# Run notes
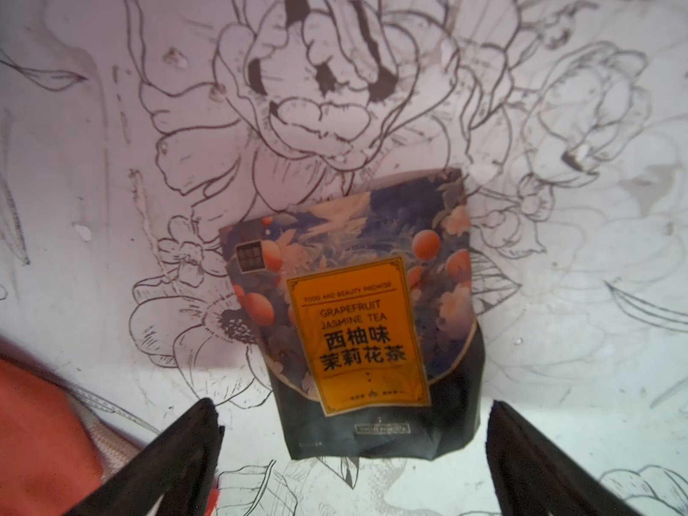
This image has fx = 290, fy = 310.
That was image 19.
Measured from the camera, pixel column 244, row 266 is 3.8 inches away.
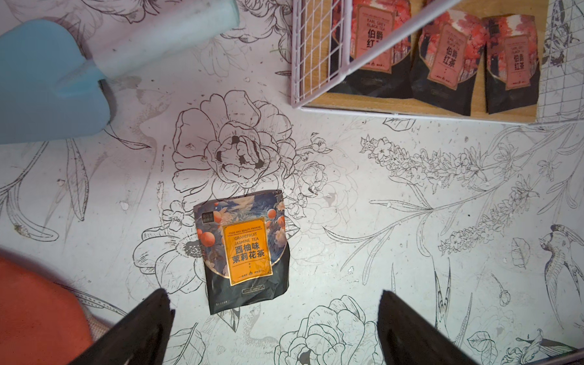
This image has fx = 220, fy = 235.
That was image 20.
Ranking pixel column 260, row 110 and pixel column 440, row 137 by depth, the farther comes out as pixel column 440, row 137.
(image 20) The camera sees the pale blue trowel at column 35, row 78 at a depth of 5.2 inches.
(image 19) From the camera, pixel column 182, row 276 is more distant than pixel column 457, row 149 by 1.0 inches.
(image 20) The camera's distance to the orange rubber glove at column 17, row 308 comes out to 5.5 inches.
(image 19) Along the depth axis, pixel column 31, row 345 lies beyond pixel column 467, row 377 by 1.3 inches.
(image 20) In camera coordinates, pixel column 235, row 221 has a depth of 7.2 inches.
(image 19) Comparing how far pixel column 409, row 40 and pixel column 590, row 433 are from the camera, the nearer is pixel column 409, row 40.
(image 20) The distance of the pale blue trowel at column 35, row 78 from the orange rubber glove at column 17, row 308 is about 5.9 inches.
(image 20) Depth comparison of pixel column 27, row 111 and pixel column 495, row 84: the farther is pixel column 495, row 84.
